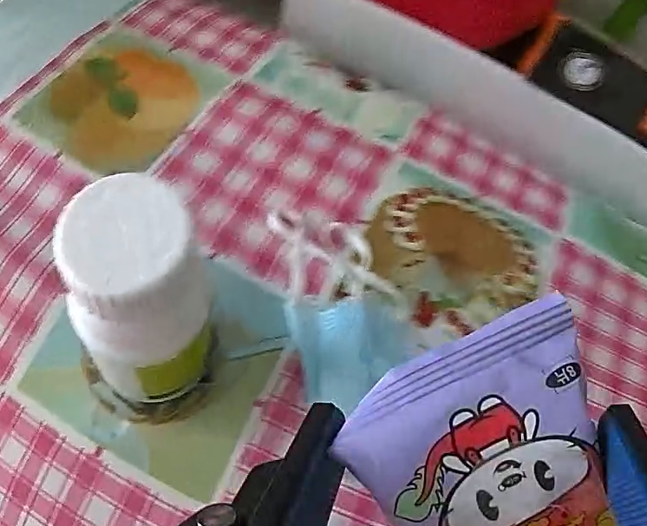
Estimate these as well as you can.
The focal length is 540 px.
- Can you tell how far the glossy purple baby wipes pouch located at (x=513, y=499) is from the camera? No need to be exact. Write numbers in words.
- Nine centimetres
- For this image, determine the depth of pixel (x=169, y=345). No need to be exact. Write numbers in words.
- Nineteen centimetres
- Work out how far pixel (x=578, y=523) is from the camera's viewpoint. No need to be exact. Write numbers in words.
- Nine centimetres
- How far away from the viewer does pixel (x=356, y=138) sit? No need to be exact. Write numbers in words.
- Thirty-five centimetres
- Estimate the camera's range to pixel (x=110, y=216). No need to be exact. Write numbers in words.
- Seventeen centimetres
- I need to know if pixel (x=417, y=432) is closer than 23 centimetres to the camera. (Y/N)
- Y
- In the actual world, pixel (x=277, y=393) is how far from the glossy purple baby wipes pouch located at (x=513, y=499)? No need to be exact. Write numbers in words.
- Seventeen centimetres
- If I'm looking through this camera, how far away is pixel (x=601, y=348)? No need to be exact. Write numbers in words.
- Thirty centimetres
